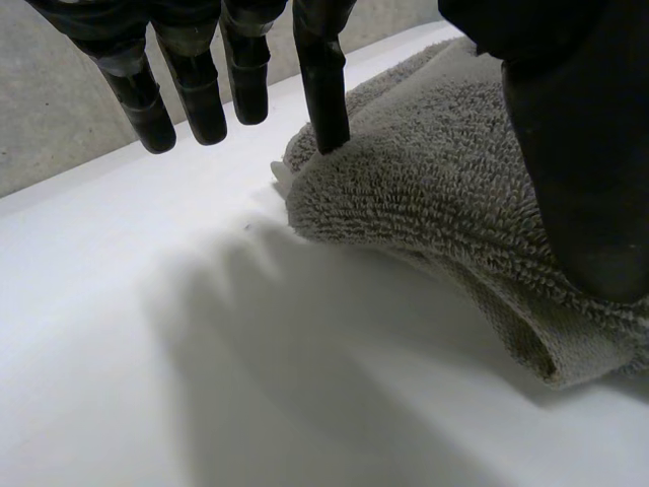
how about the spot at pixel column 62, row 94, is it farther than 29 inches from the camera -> no
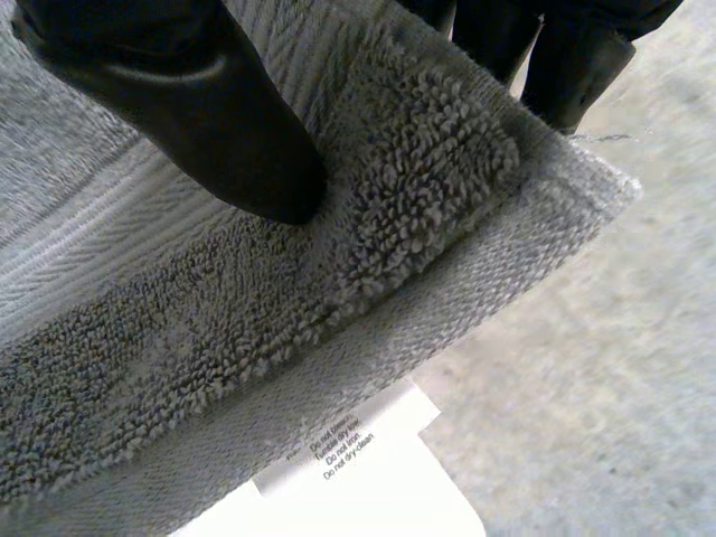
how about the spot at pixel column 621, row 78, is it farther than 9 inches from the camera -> yes
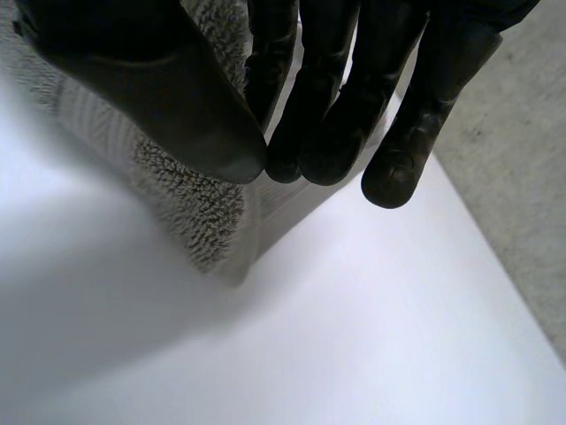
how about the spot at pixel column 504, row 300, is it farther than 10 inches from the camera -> yes
